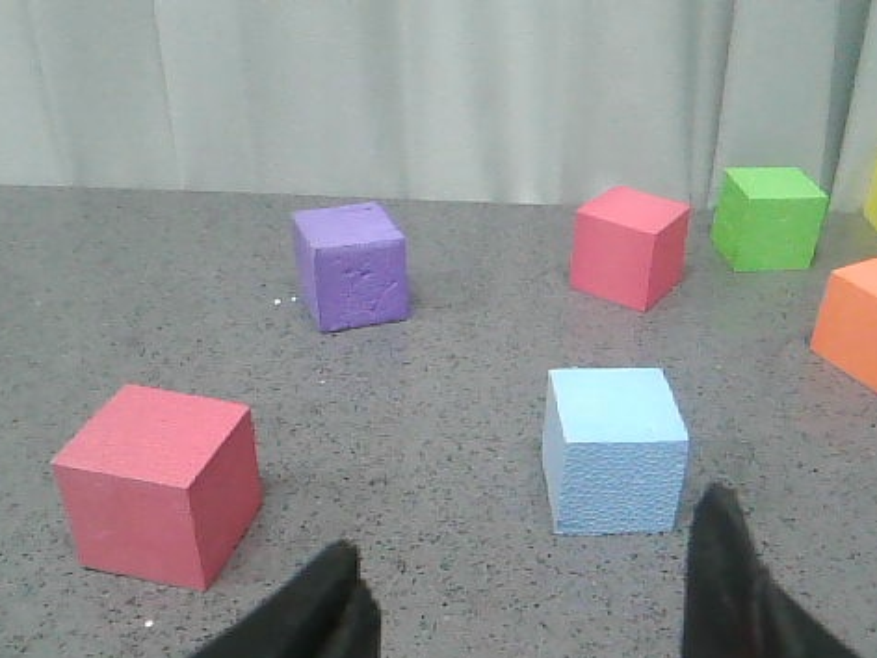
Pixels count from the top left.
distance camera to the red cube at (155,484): 14.4 inches.
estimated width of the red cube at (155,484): 3.6 inches.
